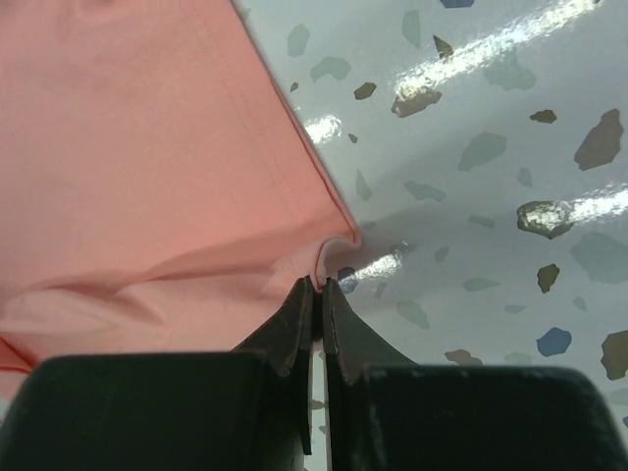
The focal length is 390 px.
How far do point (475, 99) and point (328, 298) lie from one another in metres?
0.103

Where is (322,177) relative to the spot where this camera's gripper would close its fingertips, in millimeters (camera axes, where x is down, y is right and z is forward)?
(-50, 2, 43)

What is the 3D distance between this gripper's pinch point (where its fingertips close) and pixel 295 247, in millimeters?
64

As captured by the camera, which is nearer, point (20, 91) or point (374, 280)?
point (374, 280)

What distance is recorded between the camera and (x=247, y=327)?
0.793 ft

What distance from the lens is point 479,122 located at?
15.7cm

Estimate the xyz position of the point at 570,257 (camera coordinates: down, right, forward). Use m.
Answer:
(0.007, 0.103, 0.158)

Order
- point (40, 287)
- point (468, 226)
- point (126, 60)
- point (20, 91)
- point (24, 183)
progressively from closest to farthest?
point (468, 226) < point (126, 60) < point (20, 91) < point (24, 183) < point (40, 287)

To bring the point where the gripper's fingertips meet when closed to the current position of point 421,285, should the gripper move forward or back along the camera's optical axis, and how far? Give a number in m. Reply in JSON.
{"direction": "forward", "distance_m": 0.039}

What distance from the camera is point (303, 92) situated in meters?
0.183

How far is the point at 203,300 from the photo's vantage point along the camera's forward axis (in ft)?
0.813

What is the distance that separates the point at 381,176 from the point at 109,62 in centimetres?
17.0

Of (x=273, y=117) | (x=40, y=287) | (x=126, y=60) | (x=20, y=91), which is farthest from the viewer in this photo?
(x=40, y=287)

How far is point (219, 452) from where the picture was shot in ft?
0.096

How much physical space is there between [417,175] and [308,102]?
62 millimetres

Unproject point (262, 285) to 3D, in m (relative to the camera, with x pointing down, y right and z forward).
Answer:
(0.025, -0.035, 0.226)

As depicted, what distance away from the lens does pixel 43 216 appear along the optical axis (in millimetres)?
288

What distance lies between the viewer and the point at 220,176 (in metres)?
0.214

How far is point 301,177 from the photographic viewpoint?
0.196 meters

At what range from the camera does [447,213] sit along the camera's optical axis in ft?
0.568

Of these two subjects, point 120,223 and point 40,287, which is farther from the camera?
point 40,287

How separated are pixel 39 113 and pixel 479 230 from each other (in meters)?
0.283

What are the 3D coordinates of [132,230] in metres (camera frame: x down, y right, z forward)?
(-0.008, -0.125, 0.255)

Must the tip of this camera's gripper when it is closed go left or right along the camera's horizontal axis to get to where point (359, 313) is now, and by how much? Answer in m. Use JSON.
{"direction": "right", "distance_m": 0.022}

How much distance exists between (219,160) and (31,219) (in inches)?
7.41

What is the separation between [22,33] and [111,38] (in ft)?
0.235

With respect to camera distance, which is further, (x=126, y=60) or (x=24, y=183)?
(x=24, y=183)
